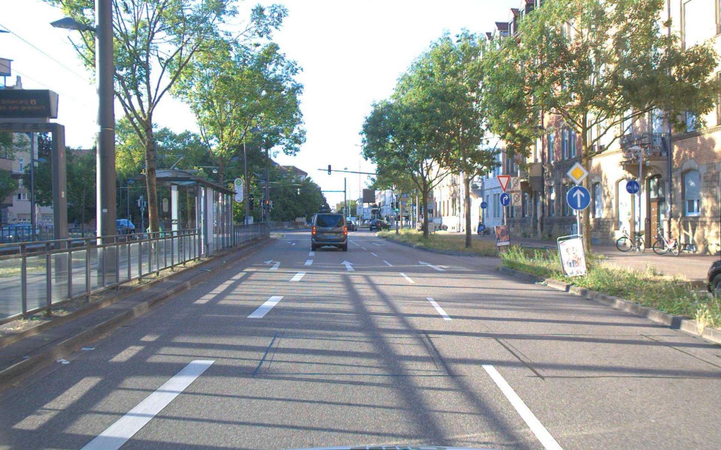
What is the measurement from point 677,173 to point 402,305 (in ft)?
69.4

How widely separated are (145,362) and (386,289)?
8017 mm

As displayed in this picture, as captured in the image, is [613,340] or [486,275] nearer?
[613,340]

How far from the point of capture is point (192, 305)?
37.0 ft

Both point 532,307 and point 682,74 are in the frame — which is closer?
point 532,307

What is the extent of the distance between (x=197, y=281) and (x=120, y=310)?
5365 millimetres

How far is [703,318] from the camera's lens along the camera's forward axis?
896 centimetres

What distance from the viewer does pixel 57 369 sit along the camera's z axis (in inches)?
249

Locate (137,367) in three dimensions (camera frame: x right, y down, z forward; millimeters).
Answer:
(-2433, 1481, 6452)

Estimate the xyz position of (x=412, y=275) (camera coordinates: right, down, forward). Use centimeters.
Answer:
(134, 152, 1785)

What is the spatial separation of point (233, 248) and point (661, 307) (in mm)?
19442

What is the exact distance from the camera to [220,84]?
89.2 ft

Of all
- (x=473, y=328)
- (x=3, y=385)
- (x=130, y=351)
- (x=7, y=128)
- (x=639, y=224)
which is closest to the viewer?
(x=3, y=385)

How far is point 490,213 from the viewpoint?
5614 centimetres

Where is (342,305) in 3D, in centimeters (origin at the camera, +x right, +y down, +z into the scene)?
(-44, 149, 1125)

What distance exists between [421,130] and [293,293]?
53.8 ft

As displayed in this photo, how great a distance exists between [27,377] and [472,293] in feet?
31.4

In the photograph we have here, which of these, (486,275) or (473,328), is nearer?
(473,328)

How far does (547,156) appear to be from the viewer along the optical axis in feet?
140

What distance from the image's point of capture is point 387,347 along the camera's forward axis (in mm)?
7611

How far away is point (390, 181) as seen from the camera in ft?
179

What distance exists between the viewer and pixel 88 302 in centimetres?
936

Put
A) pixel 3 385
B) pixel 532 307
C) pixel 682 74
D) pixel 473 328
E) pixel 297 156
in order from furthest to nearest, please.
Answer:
pixel 297 156
pixel 682 74
pixel 532 307
pixel 473 328
pixel 3 385
